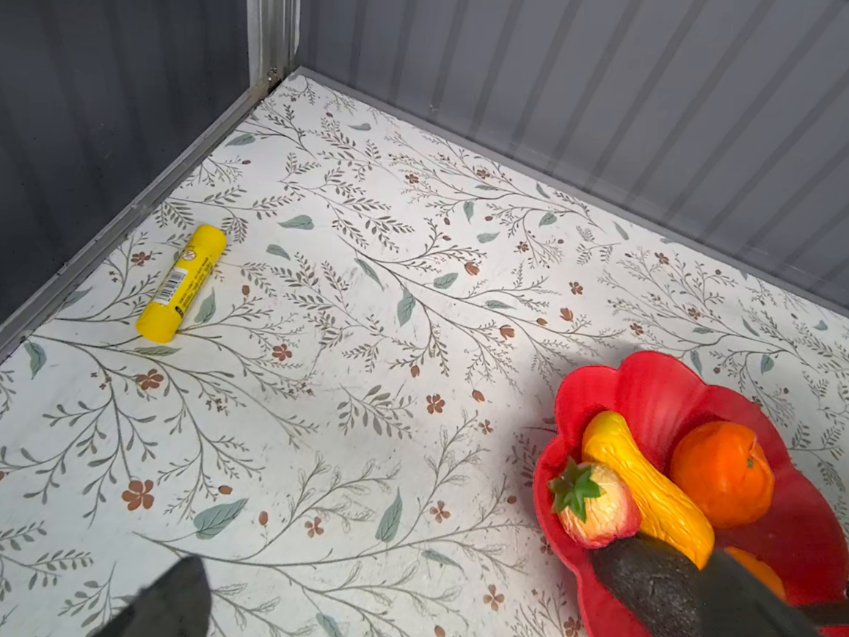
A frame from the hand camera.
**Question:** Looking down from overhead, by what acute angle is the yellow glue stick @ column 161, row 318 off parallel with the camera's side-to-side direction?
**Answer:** approximately 78°

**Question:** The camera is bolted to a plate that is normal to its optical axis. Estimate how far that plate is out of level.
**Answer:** approximately 37°

